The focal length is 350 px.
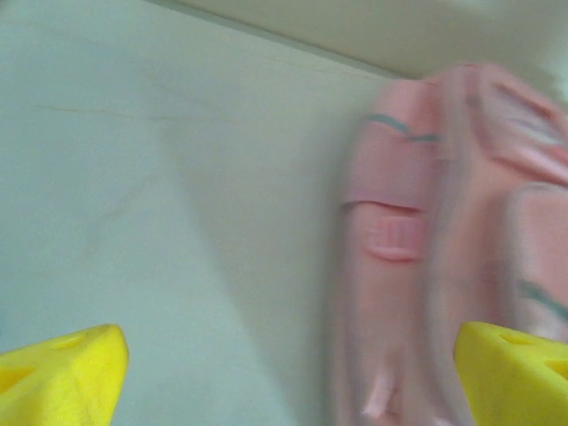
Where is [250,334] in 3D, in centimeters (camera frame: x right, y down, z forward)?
(-2.5, 9.1, 26.2)

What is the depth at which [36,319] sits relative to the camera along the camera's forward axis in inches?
9.25

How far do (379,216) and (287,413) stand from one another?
156 millimetres

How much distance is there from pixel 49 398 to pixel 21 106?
1.086 feet

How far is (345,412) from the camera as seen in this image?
233 mm

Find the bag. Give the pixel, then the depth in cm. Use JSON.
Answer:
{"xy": [444, 222], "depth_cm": 21.8}

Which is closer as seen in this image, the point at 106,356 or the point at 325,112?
the point at 106,356

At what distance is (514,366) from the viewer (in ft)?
0.232

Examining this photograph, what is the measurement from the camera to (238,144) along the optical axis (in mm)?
340

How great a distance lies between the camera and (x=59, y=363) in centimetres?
7.1

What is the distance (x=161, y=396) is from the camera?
23.1 centimetres

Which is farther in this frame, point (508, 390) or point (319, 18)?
point (319, 18)

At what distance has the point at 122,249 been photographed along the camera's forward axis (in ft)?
0.883

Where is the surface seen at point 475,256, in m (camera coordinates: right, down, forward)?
(0.112, 0.026, 0.203)

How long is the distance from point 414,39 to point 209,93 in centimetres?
25.8

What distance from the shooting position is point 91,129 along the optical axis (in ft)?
1.022

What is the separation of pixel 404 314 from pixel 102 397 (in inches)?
6.96

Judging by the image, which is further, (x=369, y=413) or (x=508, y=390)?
(x=369, y=413)
